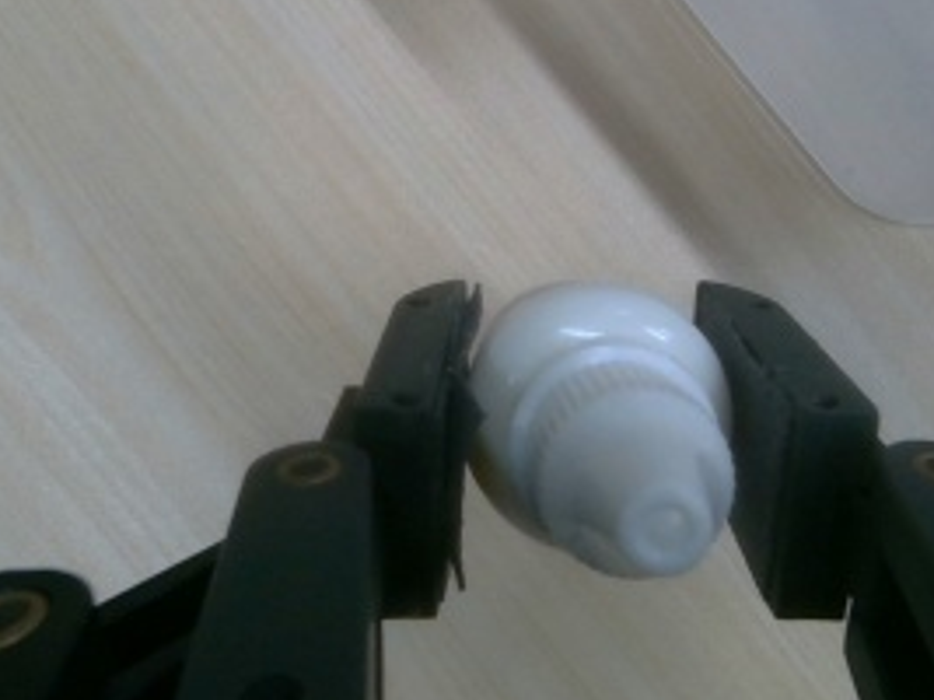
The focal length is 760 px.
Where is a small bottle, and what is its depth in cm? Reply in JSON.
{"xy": [599, 460], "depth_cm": 7.1}
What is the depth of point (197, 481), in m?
0.171
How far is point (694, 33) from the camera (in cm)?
17.7
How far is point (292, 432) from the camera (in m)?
0.172
